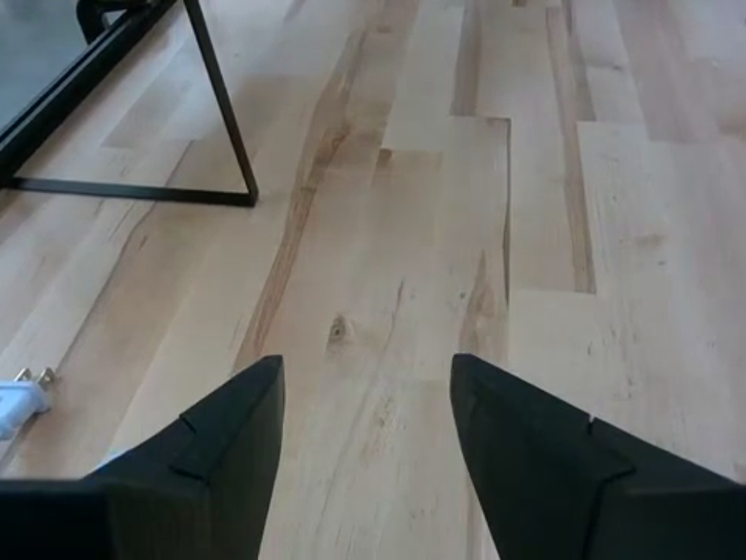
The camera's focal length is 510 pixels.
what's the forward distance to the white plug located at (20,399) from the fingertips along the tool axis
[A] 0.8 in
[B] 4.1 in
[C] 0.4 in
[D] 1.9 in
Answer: B
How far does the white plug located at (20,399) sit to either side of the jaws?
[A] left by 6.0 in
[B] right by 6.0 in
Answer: A
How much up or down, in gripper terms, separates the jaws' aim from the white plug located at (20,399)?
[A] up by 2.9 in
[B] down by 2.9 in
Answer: B
